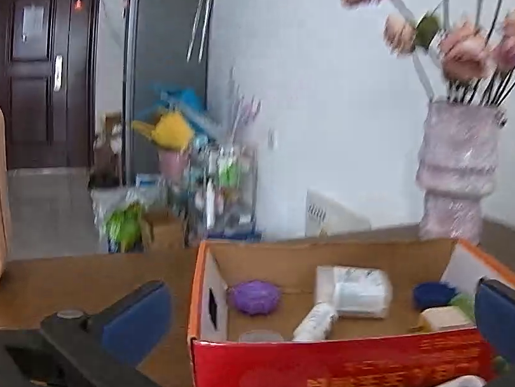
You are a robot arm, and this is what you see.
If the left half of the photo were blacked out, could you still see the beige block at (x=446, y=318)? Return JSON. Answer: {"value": "yes"}
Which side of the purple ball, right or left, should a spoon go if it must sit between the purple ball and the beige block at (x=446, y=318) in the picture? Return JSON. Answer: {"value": "right"}
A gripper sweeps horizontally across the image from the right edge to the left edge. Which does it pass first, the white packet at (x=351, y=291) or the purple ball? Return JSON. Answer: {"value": "the white packet"}
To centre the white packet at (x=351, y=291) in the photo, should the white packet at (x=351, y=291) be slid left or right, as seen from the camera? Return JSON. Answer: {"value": "left"}
